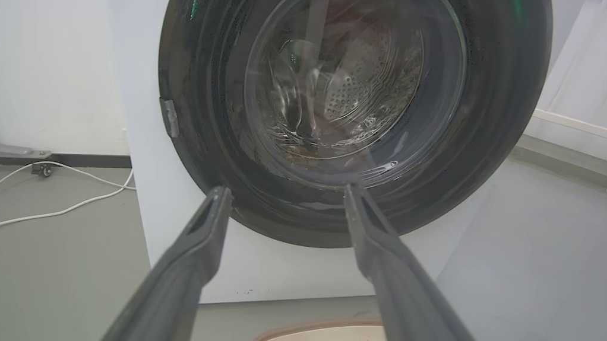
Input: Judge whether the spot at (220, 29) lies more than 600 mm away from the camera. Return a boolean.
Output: False
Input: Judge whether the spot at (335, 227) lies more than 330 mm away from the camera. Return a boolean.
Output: True
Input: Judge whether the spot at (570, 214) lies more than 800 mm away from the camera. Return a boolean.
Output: True
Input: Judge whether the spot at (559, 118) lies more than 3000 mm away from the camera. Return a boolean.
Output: False
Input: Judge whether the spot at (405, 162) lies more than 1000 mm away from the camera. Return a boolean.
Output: False
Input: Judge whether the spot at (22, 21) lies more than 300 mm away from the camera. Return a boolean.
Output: True
